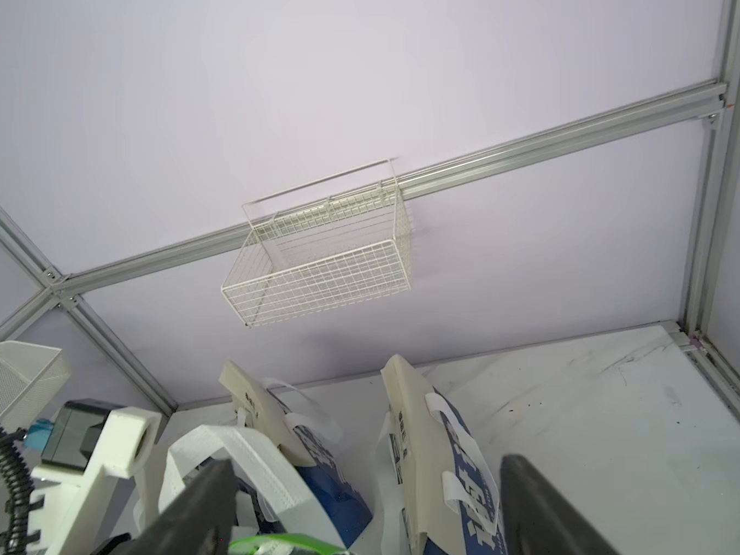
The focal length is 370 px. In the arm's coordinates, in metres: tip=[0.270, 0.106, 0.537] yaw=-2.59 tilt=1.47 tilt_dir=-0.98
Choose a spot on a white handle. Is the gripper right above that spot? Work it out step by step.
White handle: pixel (454, 485)
Going straight down, the gripper lands: below the image
Error right in the image ≈ -0.011 m
Error up in the image ≈ 0.148 m
Image right, in the arm's axes = (cos(yaw), sin(yaw)) = (cos(-2.59), sin(-2.59)) = (-0.852, -0.524)
Image up, in the arm's axes = (-sin(yaw), cos(yaw)) = (0.524, -0.852)
Move = error right × image right + error up × image up = -0.011 × (-0.852, -0.524) + 0.148 × (0.524, -0.852) = (0.087, -0.120) m
Target = tip + move = (0.270, 0.106) + (0.087, -0.120) = (0.357, -0.014) m
Distance to move = √(0.087² + (-0.120)²) = 0.148 m
Lined up (within 0.02 m)? 0.148 ≥ 0.02, so no
